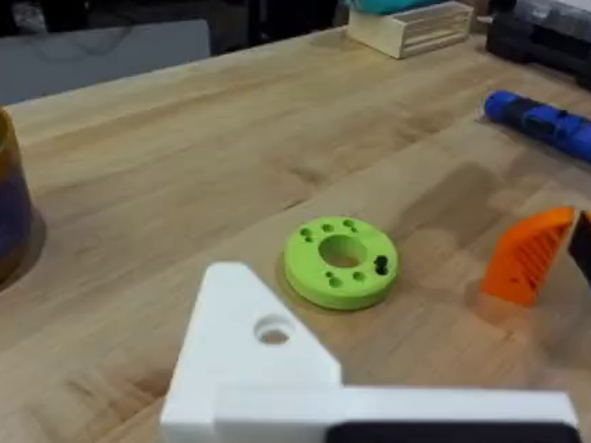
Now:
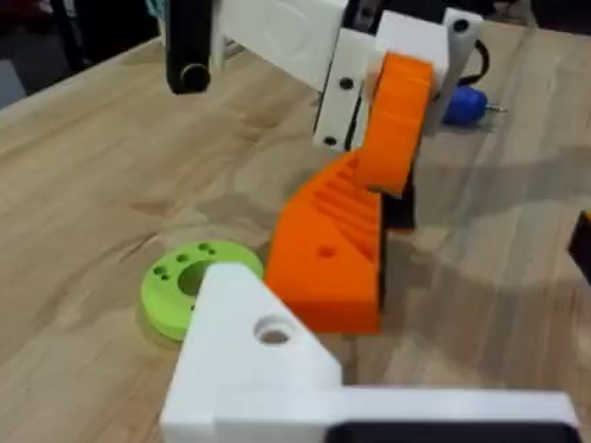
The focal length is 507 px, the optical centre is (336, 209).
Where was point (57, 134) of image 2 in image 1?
[242, 91]
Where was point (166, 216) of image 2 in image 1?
[318, 187]
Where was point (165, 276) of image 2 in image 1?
[309, 238]
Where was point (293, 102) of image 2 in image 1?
[457, 115]
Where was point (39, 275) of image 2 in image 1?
[205, 206]
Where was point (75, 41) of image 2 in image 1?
[260, 16]
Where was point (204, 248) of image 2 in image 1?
[348, 224]
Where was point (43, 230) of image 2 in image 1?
[215, 170]
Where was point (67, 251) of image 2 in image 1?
[231, 193]
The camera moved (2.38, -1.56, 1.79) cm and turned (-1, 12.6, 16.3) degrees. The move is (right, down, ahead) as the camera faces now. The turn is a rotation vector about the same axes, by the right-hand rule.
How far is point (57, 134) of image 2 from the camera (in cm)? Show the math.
Match in image 1: (242, 91)
Lens distortion: small
Without the rotation = (242, 91) rotated by (1, -12.6, -16.3) degrees = (86, 123)
Shift in x = 86 - 57 = 29 px
Pixels from centre = 86 - 336 = -250 px
Depth = (focal length · move right - pixels from centre · move ahead) / shift = (507 · 2.38 - (-250) · 1.79) / 29 = (1206.66 - (-447.5)) / 29 = 1654.16 / 29 = 57.0 cm
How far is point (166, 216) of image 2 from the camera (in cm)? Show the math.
Match in image 1: (318, 187)
Lens distortion: small
Without the rotation = (318, 187) rotated by (1, -12.6, -16.3) degrees = (198, 200)
Shift in x = 198 - 166 = 32 px
Pixels from centre = 198 - 336 = -138 px
Depth = (focal length · move right - pixels from centre · move ahead) / shift = (507 · 2.38 - (-138) · 1.79) / 32 = (1206.66 - (-247.02)) / 32 = 1453.68 / 32 = 45.4 cm
